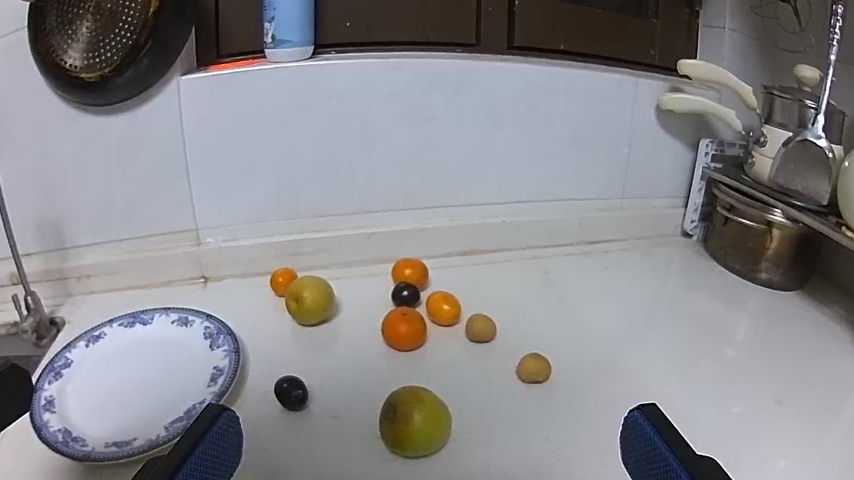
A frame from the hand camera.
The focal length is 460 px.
Question: To wedge a folded napkin into the gap between the yellow-green round fruit at pixel (415, 420) and the tap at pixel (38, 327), which side of the yellow-green round fruit at pixel (415, 420) should it go against, from the camera's view: left or right?
Answer: left

Question: If a vertical crop line were drawn between the tap and the yellow-green round fruit at pixel (415, 420), which side, left or right, should you keep to retain the tap?
Answer: left

